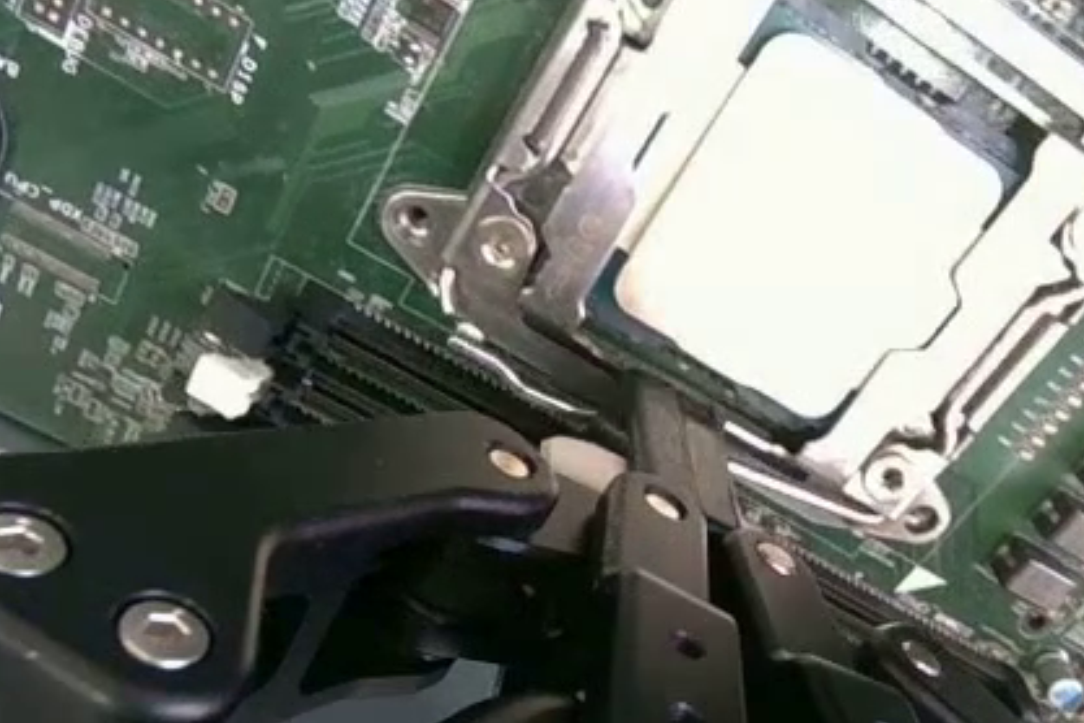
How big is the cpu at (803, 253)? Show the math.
True size ≈ 4.4 cm
Opposite edges: (718, 374), (909, 104)
Size in the image = √((909 - 718)² + (374 - 104)²) = 331 px
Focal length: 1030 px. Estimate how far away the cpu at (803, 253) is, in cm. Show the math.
Depth = focal length · true size / size in the image = 1030 · 4.4 / 331 = 13.7 cm
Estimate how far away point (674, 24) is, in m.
0.131
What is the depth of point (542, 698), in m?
0.089
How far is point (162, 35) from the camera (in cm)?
13.9
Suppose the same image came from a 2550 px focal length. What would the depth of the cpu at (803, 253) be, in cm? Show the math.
Depth = focal length · true size / size in the image = 2550 · 4.4 / 331 = 33.9 cm
